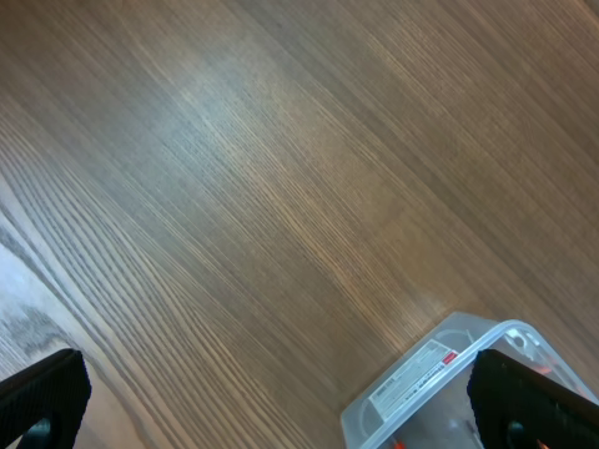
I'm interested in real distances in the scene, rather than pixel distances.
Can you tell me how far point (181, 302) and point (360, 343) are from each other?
18.0 centimetres

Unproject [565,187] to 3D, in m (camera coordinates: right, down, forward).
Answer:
(0.272, -0.038, 0.423)

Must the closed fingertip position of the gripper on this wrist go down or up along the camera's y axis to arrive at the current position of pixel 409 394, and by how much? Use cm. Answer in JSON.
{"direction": "down", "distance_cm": 9.7}

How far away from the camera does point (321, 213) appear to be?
0.40 meters

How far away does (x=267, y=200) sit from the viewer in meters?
0.40

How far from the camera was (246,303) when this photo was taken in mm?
395

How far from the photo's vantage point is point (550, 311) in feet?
1.37

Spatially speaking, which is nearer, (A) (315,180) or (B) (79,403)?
(B) (79,403)

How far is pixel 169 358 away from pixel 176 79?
0.27m

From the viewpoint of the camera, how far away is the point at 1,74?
382 millimetres

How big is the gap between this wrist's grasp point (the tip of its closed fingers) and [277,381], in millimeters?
323

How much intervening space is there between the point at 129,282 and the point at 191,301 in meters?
0.06

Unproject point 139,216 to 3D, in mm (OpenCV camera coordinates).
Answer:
(-157, -8, 389)

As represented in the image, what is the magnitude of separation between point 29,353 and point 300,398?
0.27 m

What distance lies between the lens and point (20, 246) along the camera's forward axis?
379mm

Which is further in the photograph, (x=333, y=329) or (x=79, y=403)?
(x=333, y=329)

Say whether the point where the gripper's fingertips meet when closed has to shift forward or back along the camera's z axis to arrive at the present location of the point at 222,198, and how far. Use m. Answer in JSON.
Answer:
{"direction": "forward", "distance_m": 0.301}

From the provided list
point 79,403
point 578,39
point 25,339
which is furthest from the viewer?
point 578,39

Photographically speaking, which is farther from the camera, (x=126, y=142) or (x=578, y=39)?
(x=578, y=39)

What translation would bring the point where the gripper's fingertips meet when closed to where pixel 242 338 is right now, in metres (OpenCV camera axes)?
(-0.051, 0.078, 0.299)

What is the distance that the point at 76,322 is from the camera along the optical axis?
15.03 inches

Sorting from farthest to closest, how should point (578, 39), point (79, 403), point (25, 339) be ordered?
1. point (578, 39)
2. point (25, 339)
3. point (79, 403)

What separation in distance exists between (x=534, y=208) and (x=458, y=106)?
0.13 metres

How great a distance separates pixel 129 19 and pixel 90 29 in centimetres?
3.9

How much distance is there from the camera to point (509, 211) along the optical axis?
41.8 centimetres

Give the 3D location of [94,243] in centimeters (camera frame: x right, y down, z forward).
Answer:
(-20.0, 1.9, 38.5)

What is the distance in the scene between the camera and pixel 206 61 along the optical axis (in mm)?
399
